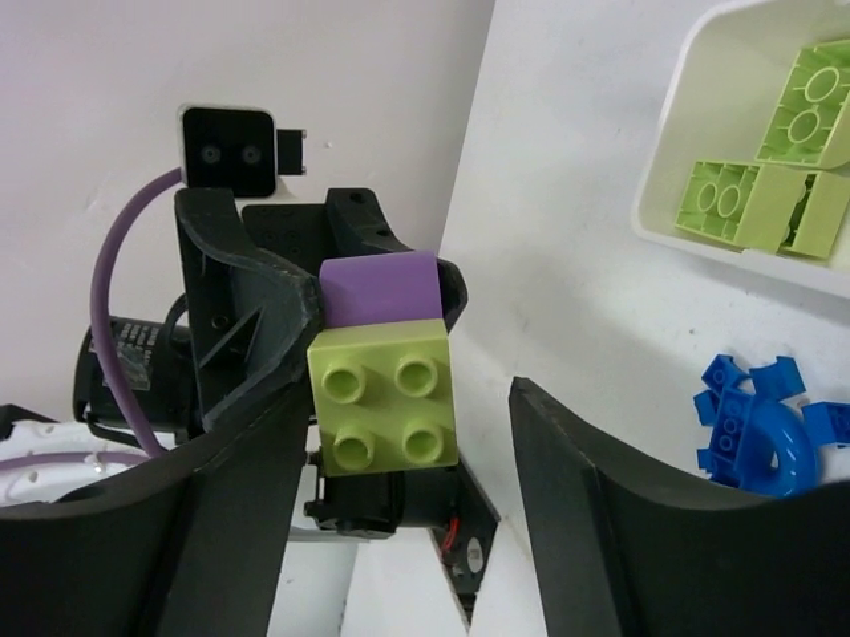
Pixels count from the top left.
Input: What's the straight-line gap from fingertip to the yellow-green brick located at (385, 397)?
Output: Something like 2.6 cm.
